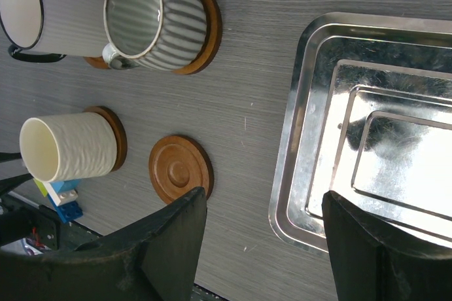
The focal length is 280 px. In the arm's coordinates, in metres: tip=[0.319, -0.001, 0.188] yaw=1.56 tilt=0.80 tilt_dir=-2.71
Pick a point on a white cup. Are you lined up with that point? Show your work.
White cup: at (67, 141)
Going straight down, the gripper lands at: (330, 152)
Error right in the picture ~ -0.337 m
Error up in the picture ~ 0.004 m
Picture right, in the arm's axes = (cos(yaw), sin(yaw)) = (cos(1.56), sin(1.56)) = (0.011, 1.000)
Picture up, in the arm's axes = (-sin(yaw), cos(yaw)) = (-1.000, 0.011)
Move = error right * picture right + error up * picture up = -0.337 * (0.011, 1.000) + 0.004 * (-1.000, 0.011) = (-0.008, -0.337) m
Goal = tip + move = (0.319, -0.001) + (-0.008, -0.337) = (0.311, -0.338) m
Distance to move = sqrt((-0.008)**2 + (-0.337)**2) = 0.337 m
Lined up (within 0.02 m)? 0.337 >= 0.02, so no
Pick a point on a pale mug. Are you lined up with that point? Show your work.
Pale mug: at (157, 46)
Going straight down, the gripper lands at: (330, 152)
Error right in the picture ~ -0.158 m
Error up in the picture ~ 0.107 m
Picture right, in the arm's axes = (cos(yaw), sin(yaw)) = (cos(1.56), sin(1.56)) = (0.011, 1.000)
Picture up, in the arm's axes = (-sin(yaw), cos(yaw)) = (-1.000, 0.011)
Move = error right * picture right + error up * picture up = -0.158 * (0.011, 1.000) + 0.107 * (-1.000, 0.011) = (-0.109, -0.157) m
Goal = tip + move = (0.319, -0.001) + (-0.109, -0.157) = (0.210, -0.158) m
Distance to move = sqrt((-0.109)**2 + (-0.157)**2) = 0.191 m
Lined up (within 0.02 m)? 0.191 >= 0.02, so no
